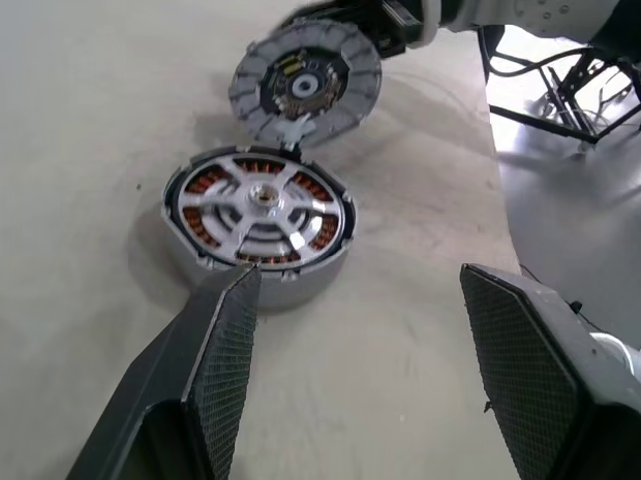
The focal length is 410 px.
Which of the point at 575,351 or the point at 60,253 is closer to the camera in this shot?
the point at 575,351

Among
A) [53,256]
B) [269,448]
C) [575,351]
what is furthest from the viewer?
[53,256]

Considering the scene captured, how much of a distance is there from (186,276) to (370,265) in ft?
0.281

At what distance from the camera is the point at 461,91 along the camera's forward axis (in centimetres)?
36.9

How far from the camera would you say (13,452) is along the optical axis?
0.120 m

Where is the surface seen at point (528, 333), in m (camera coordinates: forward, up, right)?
(0.071, -0.017, 0.037)

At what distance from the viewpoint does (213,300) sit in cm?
7.8

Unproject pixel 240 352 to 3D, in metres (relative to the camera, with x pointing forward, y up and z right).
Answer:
(0.086, -0.024, -0.017)

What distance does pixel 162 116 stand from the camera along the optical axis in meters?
0.247

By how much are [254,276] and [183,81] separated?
22.5 cm

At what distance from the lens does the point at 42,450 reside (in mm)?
122

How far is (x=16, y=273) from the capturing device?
159 mm

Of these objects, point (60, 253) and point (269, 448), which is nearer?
point (269, 448)

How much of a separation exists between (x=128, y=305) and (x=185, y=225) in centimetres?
3.8

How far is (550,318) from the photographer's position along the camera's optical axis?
70 millimetres

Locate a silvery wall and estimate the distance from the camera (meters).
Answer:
[301,287], 0.171 meters

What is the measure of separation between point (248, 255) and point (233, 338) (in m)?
0.089

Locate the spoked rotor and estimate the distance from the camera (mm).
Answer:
[260,198], 184 mm

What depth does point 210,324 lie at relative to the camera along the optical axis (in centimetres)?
7.1
